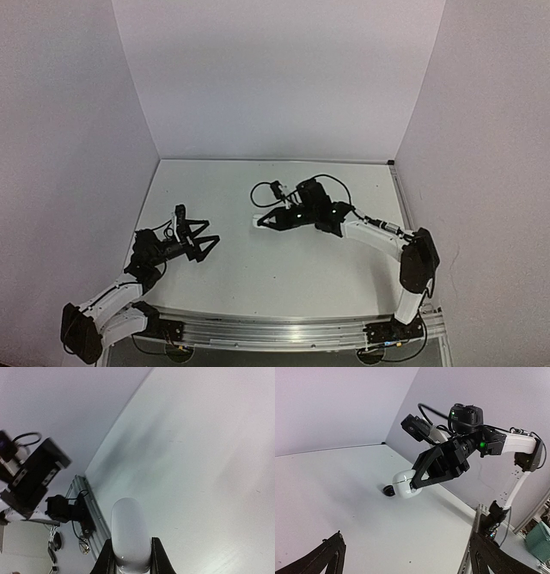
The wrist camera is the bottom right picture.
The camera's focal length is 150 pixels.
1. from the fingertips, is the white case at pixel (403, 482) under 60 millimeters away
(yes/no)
No.
